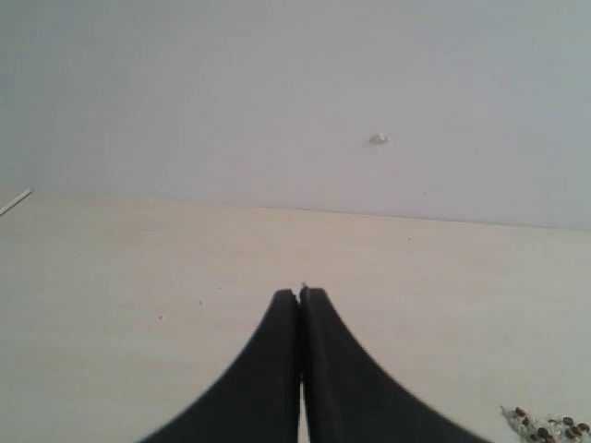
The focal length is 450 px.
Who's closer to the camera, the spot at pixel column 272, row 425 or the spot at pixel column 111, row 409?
the spot at pixel column 272, row 425
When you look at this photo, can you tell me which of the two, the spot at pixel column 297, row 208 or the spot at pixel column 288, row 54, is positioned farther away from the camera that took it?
the spot at pixel column 297, row 208
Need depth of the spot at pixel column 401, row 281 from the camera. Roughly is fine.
22 inches
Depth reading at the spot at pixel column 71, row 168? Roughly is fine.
28 inches
